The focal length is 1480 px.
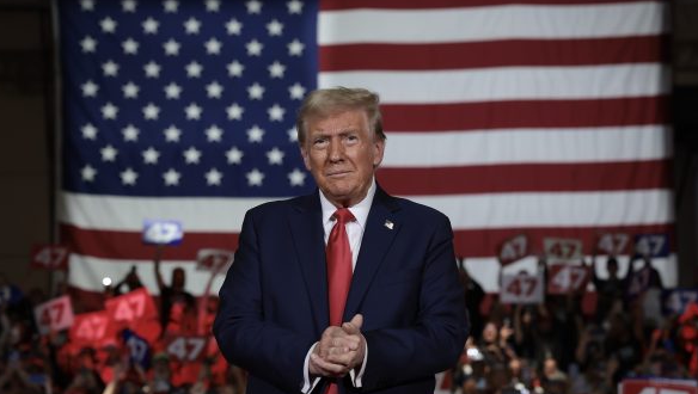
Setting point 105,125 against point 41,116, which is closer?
point 105,125

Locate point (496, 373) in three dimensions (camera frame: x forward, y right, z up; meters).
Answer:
(9.18, 0.91, -1.09)

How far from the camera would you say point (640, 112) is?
13104mm

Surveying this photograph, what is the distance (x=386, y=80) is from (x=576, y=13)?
181 cm

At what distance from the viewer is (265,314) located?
2513 mm

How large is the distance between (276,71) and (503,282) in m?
3.68

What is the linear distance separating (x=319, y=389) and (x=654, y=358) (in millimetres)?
7491

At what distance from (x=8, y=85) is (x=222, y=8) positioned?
4.46 m

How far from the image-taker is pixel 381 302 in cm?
246

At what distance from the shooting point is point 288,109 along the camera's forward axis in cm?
1356

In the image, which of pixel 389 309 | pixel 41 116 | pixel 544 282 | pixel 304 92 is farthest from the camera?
pixel 41 116

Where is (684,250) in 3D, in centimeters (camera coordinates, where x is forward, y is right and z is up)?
(1848, 419, -66)

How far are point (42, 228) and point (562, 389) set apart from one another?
9.57 metres

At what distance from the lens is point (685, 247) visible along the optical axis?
1850cm

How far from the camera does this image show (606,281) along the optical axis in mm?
11570

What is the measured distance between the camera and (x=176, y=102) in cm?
1365

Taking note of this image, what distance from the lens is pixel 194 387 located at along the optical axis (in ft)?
31.1

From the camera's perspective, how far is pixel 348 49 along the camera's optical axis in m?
13.5

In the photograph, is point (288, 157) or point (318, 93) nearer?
point (318, 93)

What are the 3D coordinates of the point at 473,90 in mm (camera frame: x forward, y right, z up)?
(13306, 1123, 962)

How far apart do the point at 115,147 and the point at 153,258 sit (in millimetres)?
1116

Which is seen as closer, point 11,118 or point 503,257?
point 503,257

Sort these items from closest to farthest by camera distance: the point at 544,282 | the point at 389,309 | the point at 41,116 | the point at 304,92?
1. the point at 389,309
2. the point at 544,282
3. the point at 304,92
4. the point at 41,116
